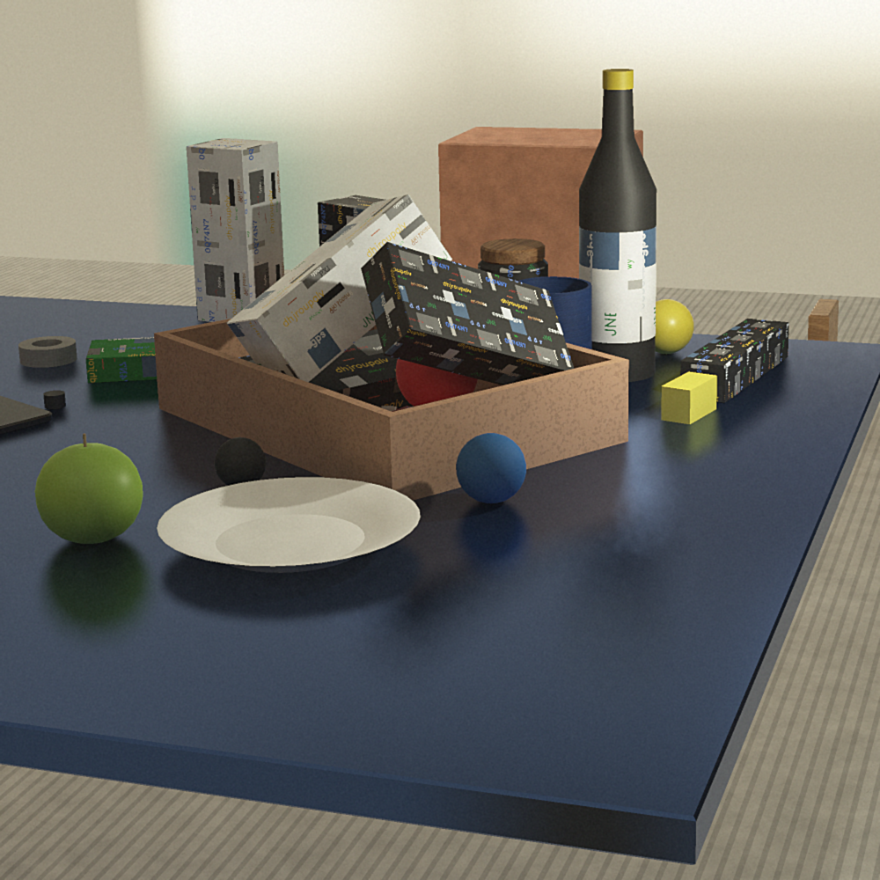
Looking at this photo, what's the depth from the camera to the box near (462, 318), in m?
1.58 meters
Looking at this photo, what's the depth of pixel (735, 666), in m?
1.19 meters
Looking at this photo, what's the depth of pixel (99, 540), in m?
1.42 meters
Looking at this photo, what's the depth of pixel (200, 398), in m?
1.72 meters
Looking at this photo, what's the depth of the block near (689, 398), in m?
1.69 meters
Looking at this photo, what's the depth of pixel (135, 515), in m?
1.43 meters
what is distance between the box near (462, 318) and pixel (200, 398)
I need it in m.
0.29 meters
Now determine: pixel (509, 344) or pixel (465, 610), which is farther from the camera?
Pixel (509, 344)
